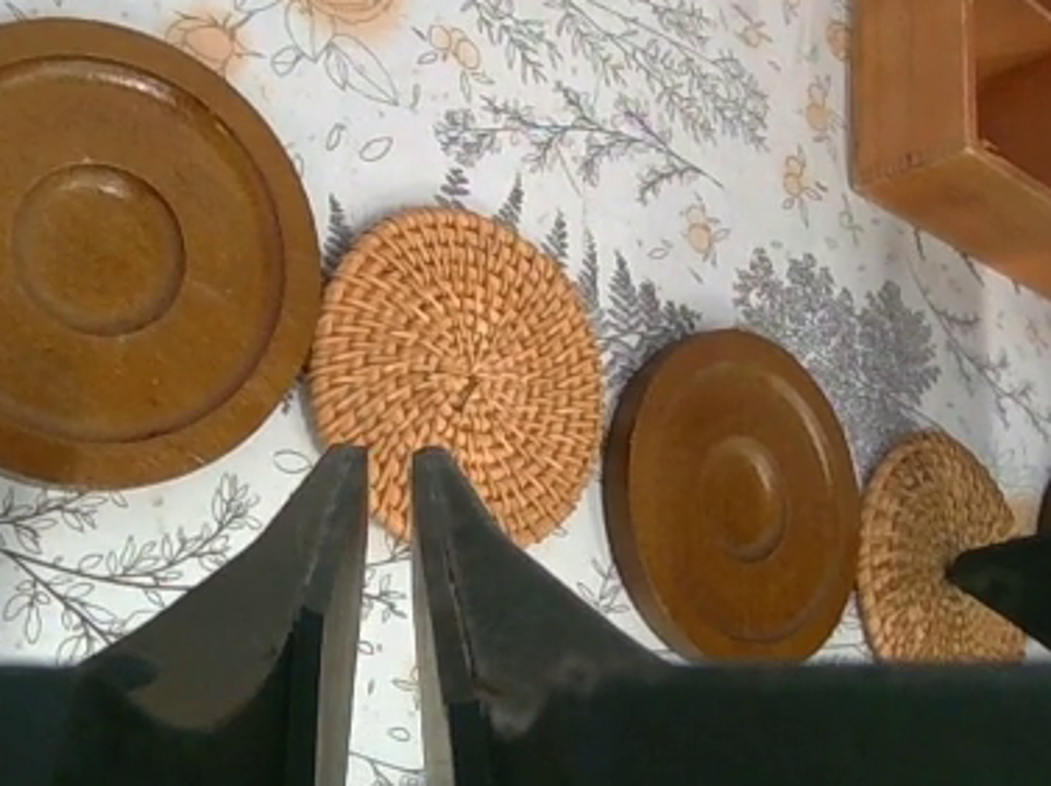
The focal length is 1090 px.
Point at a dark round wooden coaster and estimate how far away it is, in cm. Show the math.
Pixel: (79, 238)
Opposite edges: (79, 20), (79, 483)
Span in pixels = 483 − 20 = 463 px
Real span ≈ 10.6 cm
Depth = focal length × real span ÷ span in pixels = 1090 × 10.6 ÷ 463 = 25.0 cm
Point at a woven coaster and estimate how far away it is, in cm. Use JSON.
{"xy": [455, 341], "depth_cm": 29.8}
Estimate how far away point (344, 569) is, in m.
0.110
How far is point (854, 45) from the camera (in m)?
0.444
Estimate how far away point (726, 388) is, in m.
0.350
